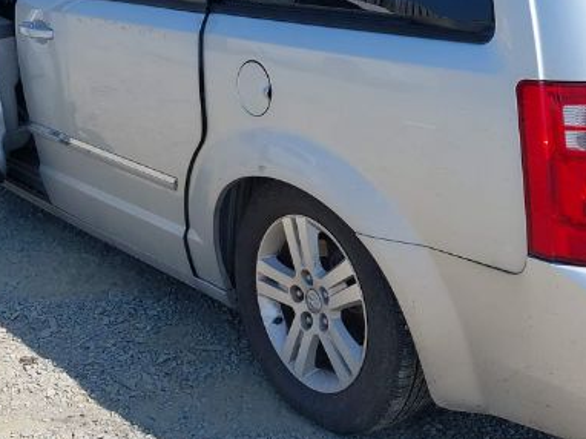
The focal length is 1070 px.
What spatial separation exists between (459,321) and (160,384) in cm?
138

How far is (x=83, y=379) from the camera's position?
3.88 meters

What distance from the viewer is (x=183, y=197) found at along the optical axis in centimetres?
379

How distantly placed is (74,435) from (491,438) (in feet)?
4.38

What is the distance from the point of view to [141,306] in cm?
444

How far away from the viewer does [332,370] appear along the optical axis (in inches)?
137

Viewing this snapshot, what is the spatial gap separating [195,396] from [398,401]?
0.86 metres

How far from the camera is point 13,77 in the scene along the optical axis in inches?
200

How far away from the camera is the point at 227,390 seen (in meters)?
3.77

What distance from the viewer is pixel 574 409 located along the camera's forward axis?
268 cm

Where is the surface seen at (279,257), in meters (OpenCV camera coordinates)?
(-0.04, 0.12, 3.54)

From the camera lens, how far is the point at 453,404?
300 cm

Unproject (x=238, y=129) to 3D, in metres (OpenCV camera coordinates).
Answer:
(-0.17, -0.29, 3.38)

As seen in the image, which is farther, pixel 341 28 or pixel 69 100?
pixel 69 100

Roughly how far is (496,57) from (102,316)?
2.33 metres

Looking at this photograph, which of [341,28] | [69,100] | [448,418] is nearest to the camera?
[341,28]

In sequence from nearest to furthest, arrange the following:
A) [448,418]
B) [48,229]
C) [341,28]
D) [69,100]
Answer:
[341,28]
[448,418]
[69,100]
[48,229]

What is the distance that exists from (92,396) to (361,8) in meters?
1.69

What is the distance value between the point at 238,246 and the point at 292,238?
11.9 inches

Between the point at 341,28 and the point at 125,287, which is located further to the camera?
the point at 125,287

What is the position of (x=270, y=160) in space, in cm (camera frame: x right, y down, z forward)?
(-7, -18, 324)

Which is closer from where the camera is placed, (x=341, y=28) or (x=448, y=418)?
(x=341, y=28)

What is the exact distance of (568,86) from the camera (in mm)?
2436
